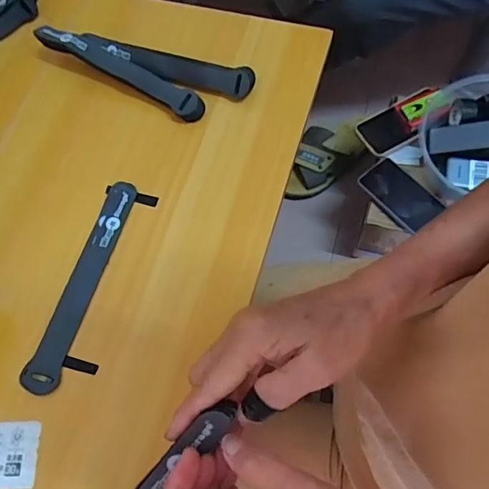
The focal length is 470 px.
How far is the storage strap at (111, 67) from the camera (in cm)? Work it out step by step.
Edges: (39, 27), (203, 114)
True size ≈ 19.1 cm
Apparent size = √((203 - 39)² + (114 - 27)²) = 186 px
Depth = focal length · true size / apparent size = 470 · 19.1 / 186 = 48.3 cm
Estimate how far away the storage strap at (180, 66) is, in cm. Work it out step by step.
Edges: (85, 36), (254, 72)
True size ≈ 18.2 cm
Apparent size = √((254 - 85)² + (72 - 36)²) = 173 px
Depth = focal length · true size / apparent size = 470 · 18.2 / 173 = 49.4 cm
